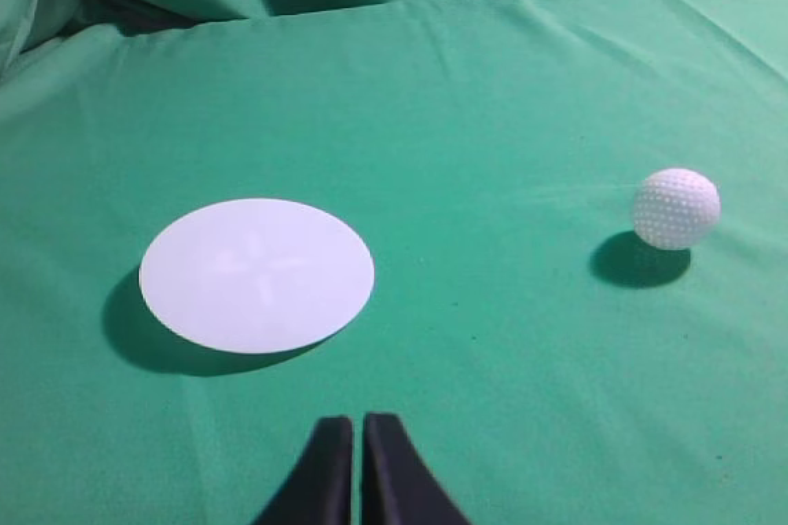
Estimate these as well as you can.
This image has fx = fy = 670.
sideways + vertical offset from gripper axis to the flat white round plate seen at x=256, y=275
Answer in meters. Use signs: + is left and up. +0.050, -0.044
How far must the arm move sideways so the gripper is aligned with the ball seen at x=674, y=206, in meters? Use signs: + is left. -0.149
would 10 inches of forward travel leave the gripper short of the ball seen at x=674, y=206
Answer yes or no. No
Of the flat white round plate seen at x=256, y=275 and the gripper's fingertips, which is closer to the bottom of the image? The gripper's fingertips
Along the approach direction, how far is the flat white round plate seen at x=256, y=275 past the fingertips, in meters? 0.221
